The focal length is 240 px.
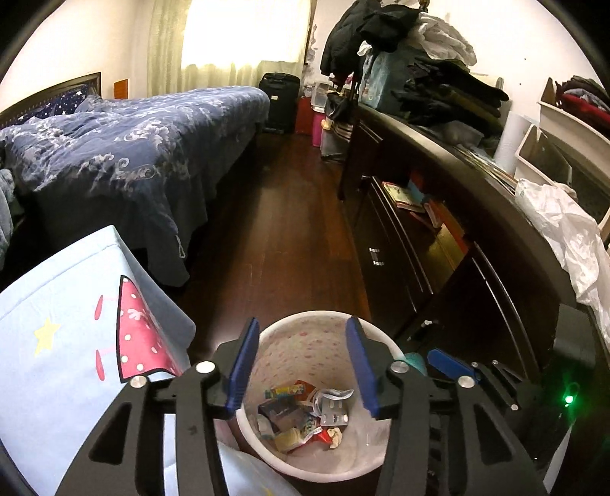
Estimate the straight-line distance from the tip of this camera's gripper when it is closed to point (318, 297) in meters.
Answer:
0.738

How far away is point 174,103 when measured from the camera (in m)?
0.623

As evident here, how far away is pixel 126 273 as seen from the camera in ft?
0.699

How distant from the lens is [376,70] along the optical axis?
71.1 centimetres

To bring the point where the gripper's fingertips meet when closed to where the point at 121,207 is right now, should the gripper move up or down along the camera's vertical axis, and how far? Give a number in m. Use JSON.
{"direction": "up", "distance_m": 0.155}

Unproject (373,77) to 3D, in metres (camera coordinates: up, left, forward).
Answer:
(0.807, -0.318, 0.745)

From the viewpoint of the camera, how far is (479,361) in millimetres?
277

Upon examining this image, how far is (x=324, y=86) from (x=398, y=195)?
1716mm

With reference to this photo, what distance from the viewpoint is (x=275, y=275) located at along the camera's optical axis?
903mm

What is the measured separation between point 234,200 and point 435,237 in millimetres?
1039

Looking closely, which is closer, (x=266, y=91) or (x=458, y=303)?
(x=458, y=303)

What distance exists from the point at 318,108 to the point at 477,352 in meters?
2.278

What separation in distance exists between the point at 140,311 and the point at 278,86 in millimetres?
2651

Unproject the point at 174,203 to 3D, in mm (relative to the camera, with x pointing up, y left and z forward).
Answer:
(149, 317, 514)

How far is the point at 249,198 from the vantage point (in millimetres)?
1290

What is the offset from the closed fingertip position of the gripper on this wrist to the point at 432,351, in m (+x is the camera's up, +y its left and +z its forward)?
(-0.048, -0.123, 0.052)

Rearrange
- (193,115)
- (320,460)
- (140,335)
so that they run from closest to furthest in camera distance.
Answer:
(140,335), (320,460), (193,115)

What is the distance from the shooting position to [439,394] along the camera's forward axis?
64mm

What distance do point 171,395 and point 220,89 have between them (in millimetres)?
1693

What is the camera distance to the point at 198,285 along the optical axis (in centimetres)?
80.7

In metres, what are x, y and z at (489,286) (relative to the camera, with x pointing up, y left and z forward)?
(-0.038, -0.301, 0.282)

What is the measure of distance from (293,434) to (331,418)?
7.7 cm

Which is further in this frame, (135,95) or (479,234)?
(135,95)

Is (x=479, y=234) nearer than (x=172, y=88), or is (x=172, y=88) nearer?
(x=479, y=234)

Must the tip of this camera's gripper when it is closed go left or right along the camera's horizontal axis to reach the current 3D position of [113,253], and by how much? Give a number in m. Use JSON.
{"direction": "left", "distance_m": 0.234}

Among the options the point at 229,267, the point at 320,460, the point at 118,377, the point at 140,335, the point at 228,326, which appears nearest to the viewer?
the point at 118,377

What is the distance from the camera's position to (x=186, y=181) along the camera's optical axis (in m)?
0.548
